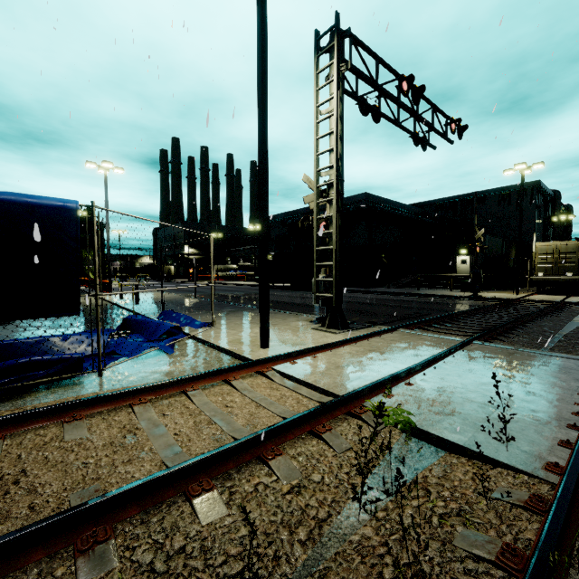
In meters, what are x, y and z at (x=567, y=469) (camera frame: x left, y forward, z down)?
(-2.30, 2.39, 1.49)

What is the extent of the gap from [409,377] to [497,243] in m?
44.8

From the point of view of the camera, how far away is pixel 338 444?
125 inches

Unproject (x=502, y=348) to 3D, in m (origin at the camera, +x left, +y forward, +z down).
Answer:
(-5.06, 6.87, 1.41)

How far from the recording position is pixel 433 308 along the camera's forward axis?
53.6 ft

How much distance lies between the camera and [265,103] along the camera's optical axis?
21.7 feet

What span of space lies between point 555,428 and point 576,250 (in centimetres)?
2630

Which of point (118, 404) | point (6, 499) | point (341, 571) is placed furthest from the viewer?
point (118, 404)

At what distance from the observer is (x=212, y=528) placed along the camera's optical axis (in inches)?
83.7

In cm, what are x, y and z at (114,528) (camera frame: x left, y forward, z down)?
(126, 208, 172)

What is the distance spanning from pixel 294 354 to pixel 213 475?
360 cm

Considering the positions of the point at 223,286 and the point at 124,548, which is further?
the point at 223,286

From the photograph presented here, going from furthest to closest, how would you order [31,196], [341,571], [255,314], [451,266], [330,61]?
[451,266], [255,314], [330,61], [31,196], [341,571]

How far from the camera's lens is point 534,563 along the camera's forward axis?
5.29ft

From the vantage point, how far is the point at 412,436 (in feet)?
11.4

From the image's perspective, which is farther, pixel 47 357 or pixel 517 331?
pixel 517 331

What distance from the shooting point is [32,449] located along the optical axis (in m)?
3.03

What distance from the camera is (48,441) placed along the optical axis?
316 centimetres

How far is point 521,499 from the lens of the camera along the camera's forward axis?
7.59 feet

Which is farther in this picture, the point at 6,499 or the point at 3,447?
the point at 3,447

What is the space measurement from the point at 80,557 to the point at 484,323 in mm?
12869

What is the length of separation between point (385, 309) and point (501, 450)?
1342cm

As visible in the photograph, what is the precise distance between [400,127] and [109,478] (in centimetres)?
1386
